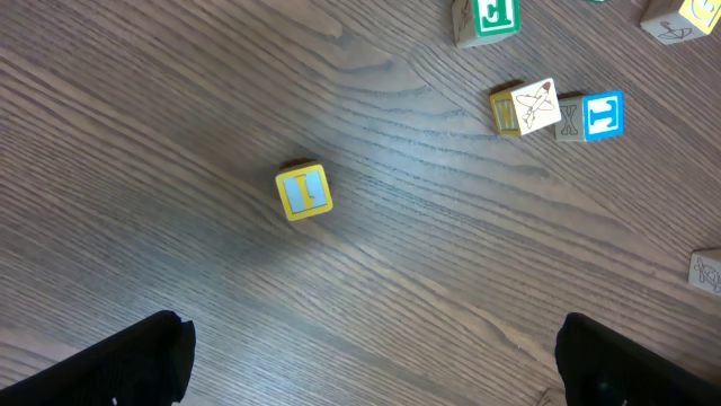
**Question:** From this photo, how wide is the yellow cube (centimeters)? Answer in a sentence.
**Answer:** The physical width of the yellow cube comes out to 3.1 cm.

